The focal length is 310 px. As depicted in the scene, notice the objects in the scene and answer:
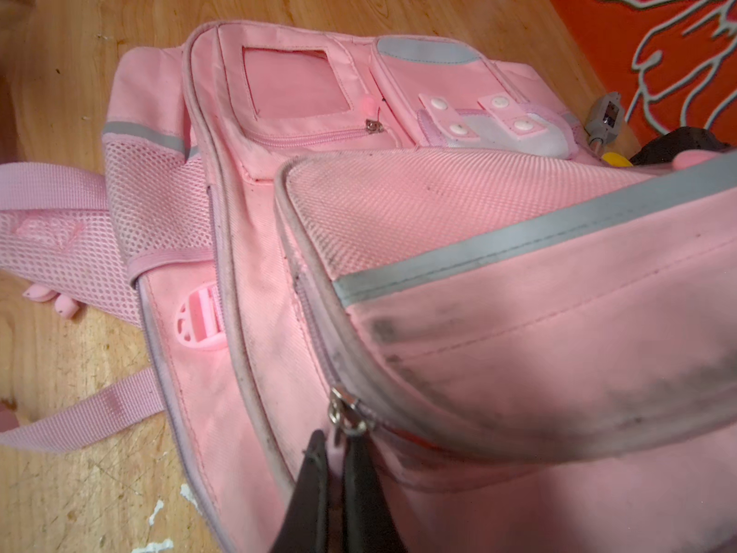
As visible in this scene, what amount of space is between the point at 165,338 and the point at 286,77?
0.186m

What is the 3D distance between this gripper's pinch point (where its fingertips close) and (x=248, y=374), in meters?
0.041

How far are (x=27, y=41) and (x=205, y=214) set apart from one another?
9.85 inches

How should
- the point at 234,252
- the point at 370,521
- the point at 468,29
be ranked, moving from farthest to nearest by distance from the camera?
the point at 468,29, the point at 234,252, the point at 370,521

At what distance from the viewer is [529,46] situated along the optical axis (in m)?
0.466

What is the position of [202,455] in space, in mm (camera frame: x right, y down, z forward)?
(-62, 63, 112)

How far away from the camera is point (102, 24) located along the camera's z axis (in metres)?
0.243

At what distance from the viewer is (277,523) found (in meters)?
0.102

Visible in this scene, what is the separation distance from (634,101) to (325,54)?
0.500 meters

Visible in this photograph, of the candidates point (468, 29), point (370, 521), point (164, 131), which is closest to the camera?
point (370, 521)

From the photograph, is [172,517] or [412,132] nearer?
[172,517]

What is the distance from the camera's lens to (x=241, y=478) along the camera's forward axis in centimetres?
10.7

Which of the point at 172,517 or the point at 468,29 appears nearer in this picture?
the point at 172,517

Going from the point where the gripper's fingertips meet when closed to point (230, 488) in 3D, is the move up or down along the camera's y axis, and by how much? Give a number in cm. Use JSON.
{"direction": "down", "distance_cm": 2.3}

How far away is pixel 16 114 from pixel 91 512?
25.7 centimetres

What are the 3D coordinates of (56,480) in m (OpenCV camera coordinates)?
(-0.167, 0.102, 0.152)

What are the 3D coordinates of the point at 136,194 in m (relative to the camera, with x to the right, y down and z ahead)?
(-0.115, -0.038, 0.141)

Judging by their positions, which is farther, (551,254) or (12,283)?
(12,283)

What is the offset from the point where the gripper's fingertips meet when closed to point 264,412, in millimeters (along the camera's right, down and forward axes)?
(-26, -3, 13)

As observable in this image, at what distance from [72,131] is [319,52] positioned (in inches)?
7.76

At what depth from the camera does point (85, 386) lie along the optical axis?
0.548ft

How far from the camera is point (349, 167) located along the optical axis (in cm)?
15.2

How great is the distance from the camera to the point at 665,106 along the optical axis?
1.536ft

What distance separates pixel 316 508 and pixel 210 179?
139 mm

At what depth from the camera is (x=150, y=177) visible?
148mm

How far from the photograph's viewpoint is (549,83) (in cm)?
44.9

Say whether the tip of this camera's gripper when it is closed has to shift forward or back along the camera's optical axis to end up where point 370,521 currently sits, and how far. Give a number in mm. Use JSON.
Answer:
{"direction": "back", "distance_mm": 32}
